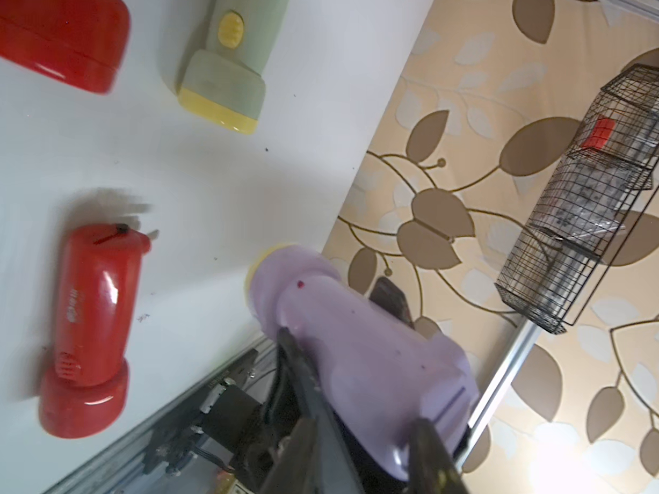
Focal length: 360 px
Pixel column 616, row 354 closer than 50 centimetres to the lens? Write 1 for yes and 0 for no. 0
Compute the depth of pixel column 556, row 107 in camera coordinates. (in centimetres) I'd estimate 60.0 centimetres.
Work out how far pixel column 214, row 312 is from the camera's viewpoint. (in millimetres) 412 millimetres, roughly.
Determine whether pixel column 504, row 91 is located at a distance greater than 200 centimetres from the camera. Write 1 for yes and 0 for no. 0
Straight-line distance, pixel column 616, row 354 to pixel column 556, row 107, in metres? About 0.434 metres.
